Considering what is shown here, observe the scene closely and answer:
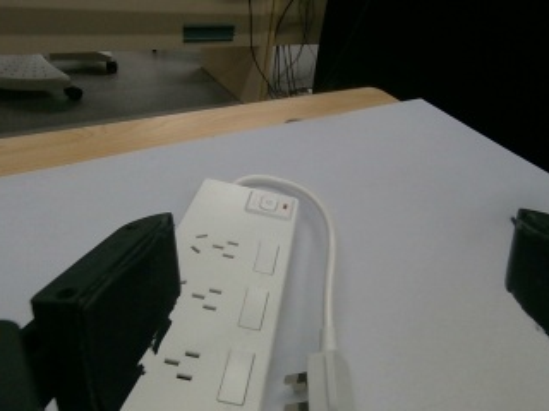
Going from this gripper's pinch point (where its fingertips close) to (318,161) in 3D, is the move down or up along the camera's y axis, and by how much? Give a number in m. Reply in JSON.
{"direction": "up", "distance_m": 0.058}

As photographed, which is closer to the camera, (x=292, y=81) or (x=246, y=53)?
(x=246, y=53)

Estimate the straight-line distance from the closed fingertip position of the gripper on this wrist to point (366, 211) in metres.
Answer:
0.266

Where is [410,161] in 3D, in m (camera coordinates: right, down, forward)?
(0.172, -0.055, 0.457)

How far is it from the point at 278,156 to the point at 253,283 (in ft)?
0.655

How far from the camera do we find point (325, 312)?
0.779 ft

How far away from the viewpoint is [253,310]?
9.26 inches

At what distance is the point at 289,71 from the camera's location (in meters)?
1.832

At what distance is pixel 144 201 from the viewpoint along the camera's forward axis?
13.12 inches

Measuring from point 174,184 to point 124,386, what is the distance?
29.6 cm

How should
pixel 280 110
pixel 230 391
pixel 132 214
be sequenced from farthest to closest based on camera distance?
pixel 280 110 → pixel 132 214 → pixel 230 391

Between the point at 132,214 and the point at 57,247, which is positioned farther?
the point at 132,214

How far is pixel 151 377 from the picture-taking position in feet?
0.645

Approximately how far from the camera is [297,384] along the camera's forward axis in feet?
0.734

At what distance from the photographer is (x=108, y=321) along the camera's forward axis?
67 millimetres

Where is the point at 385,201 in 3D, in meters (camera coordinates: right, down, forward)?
(0.117, -0.005, 0.386)

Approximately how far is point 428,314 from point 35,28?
136.7cm

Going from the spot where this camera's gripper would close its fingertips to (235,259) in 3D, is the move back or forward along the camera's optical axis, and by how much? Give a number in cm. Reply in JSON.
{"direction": "forward", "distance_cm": 15.2}

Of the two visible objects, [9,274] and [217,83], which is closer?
[9,274]

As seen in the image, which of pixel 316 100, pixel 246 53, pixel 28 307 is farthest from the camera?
pixel 246 53

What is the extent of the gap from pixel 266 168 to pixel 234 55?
5.242 ft

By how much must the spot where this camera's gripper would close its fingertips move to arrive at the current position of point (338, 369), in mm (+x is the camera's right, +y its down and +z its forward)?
(17, 84, 93)

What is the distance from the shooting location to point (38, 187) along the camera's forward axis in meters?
0.329

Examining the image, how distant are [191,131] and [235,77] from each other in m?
1.513

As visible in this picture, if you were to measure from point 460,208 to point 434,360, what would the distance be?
204 millimetres

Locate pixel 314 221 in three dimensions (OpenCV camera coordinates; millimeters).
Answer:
(38, 15, 345)

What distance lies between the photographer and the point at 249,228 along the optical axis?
29.1 cm
